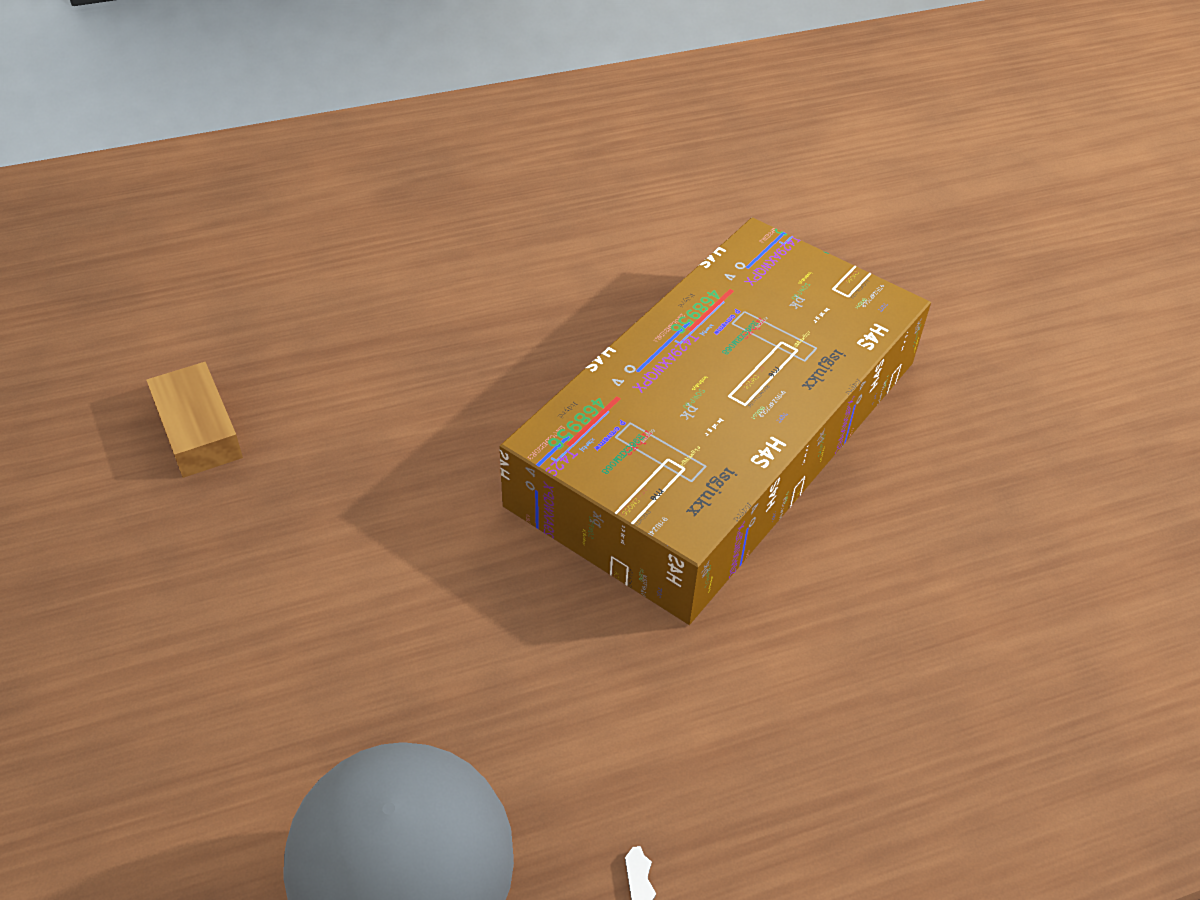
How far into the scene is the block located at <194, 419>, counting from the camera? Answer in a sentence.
Its depth is about 0.505 m.
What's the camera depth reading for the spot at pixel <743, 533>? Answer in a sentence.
It's about 0.462 m away.
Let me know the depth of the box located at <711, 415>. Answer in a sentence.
The depth is 0.481 m.
